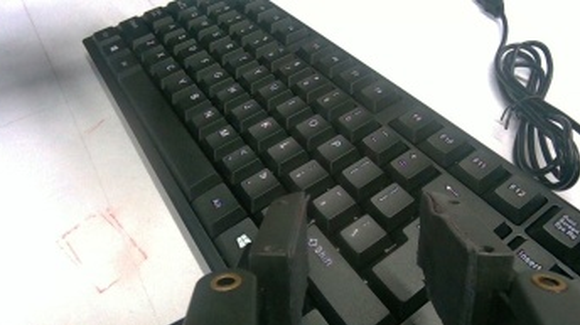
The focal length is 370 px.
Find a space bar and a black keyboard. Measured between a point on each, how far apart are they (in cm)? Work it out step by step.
Space bar: pixel (191, 169), depth ≈ 17.0 cm
Black keyboard: pixel (265, 118), depth ≈ 18.8 cm
Offset across the image ≈ 4.2 cm
Depth offset = 18.8 − 17.0 = 1.8 cm
Distance = √(offset across the image² + depth offset²) = √(4.2² + 1.8²) = 4.6 cm
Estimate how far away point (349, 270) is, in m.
0.132
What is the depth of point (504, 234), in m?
0.140
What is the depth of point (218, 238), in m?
0.146
